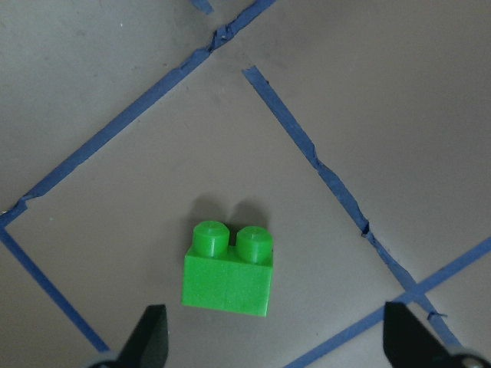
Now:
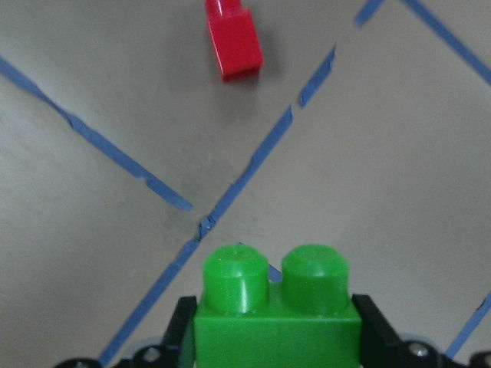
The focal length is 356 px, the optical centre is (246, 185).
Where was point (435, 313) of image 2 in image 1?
[453, 215]
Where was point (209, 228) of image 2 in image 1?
[224, 39]
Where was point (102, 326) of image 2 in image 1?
[90, 118]
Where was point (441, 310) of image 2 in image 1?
[462, 213]
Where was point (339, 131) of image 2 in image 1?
out of view
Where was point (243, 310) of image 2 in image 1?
moved
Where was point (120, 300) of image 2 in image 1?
[113, 95]
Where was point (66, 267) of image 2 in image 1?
[67, 44]
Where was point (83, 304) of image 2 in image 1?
[76, 89]
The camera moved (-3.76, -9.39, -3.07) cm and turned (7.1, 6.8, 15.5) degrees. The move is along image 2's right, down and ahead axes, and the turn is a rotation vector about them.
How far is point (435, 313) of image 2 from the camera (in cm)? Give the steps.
In image 1: (453, 215)
Lens distortion: small
Corrected for the turn = (453, 215) rotated by (-7.1, -6.8, -15.5) degrees = (408, 208)
Parallax in y = 208 - 313 = -105 px
Pixels from centre = 208 - 185 = 23 px
Depth = (focal length · move down - pixels from centre · move ahead) / parallax = (356 · (-9.39) - 23 · (-3.07)) / (-105) = (-3342.84 - (-70.61)) / (-105) = -3272.23 / (-105) = 31.2 cm
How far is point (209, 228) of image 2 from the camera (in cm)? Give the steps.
In image 1: (224, 39)
Lens distortion: small
Corrected for the turn = (224, 39) rotated by (-7.1, -6.8, -15.5) degrees = (151, 102)
Parallax in y = 102 - 228 = -126 px
Pixels from centre = 102 - 185 = -83 px
Depth = (focal length · move down - pixels from centre · move ahead) / parallax = (356 · (-9.39) - (-83) · (-3.07)) / (-126) = (-3342.84 - 254.81) / (-126) = -3597.65 / (-126) = 28.6 cm
